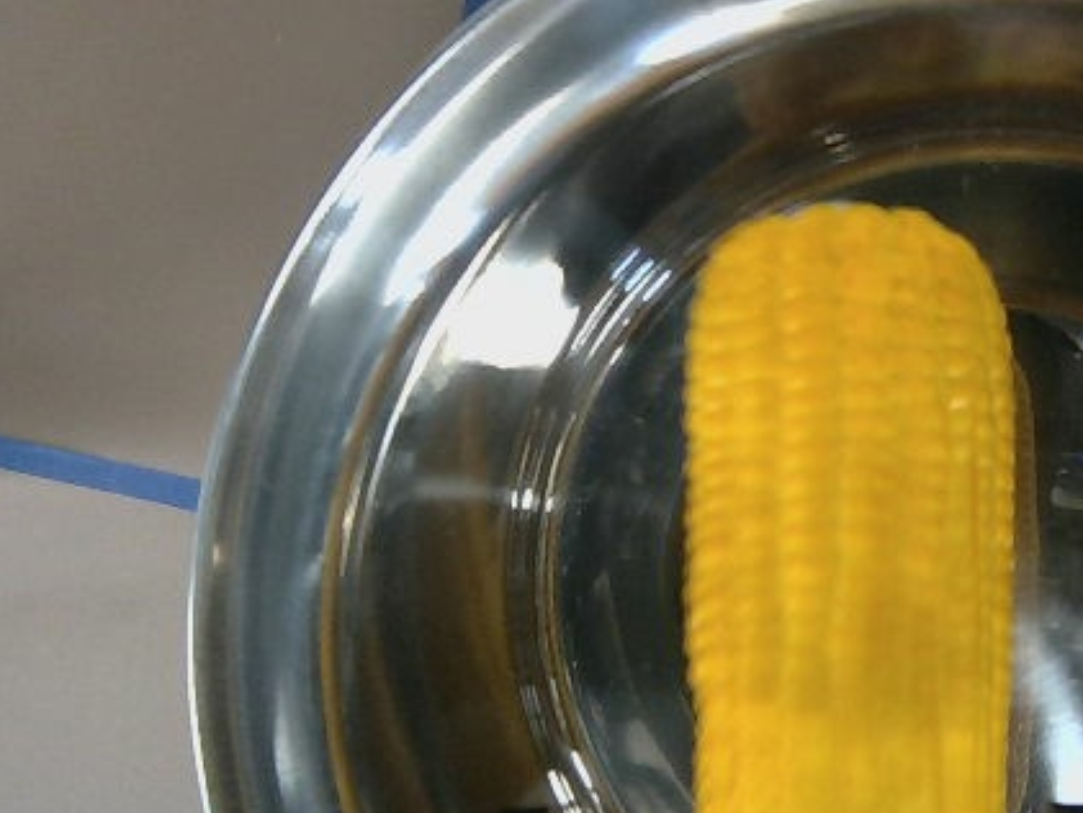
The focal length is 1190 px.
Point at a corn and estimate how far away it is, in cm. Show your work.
Pixel: (850, 356)
Endpoints: (688, 626), (1009, 626)
Apparent size = 1009 − 688 = 321 px
Actual size ≈ 5.0 cm
Distance = focal length × actual size ÷ apparent size = 1190 × 5.0 ÷ 321 = 18.5 cm
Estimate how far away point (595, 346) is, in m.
0.25
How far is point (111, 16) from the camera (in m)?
0.36
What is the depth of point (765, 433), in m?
0.18
